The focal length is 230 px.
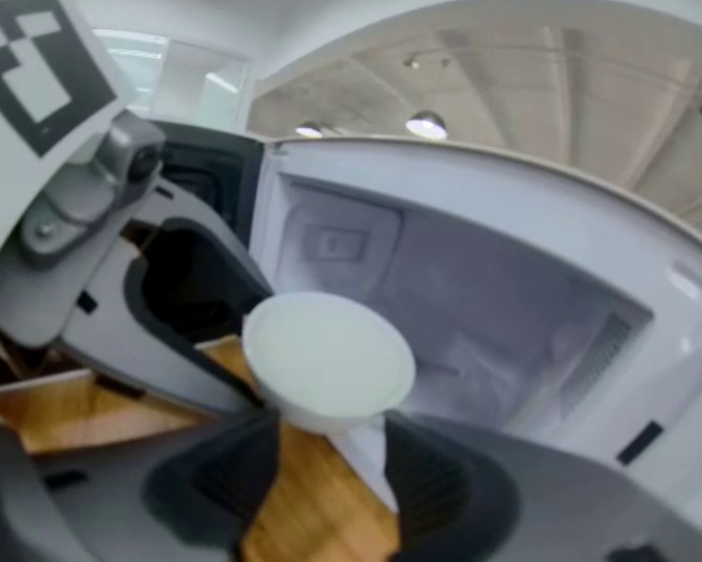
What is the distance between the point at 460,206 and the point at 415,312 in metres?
0.327

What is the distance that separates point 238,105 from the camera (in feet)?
7.107

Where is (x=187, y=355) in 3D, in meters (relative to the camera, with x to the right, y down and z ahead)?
(-0.066, 0.030, 0.078)

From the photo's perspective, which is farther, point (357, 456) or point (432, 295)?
point (432, 295)

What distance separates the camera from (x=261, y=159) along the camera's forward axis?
0.679 ft

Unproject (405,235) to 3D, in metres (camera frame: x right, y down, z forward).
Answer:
(0.096, -0.081, 0.410)

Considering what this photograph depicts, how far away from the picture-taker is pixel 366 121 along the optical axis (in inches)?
176.64

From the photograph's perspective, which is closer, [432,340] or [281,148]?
[281,148]

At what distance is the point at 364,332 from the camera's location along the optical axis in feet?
0.436

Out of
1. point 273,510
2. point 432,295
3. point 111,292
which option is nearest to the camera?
point 111,292

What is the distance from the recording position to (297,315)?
13.1cm

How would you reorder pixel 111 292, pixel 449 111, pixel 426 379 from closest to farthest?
1. pixel 111 292
2. pixel 426 379
3. pixel 449 111

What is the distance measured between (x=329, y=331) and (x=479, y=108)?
485.2cm

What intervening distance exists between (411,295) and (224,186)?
35.2 centimetres

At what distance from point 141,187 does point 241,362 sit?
0.765 feet

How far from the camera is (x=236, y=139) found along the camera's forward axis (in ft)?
0.596

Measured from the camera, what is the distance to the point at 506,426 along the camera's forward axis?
15.3 cm

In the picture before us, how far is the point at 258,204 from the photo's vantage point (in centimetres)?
22.3

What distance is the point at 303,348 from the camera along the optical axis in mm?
119

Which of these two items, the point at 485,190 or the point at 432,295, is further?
the point at 432,295

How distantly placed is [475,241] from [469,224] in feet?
0.892

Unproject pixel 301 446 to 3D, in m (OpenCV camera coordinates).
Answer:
(-0.044, 0.157, 0.185)

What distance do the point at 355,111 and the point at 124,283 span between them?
5.635 meters
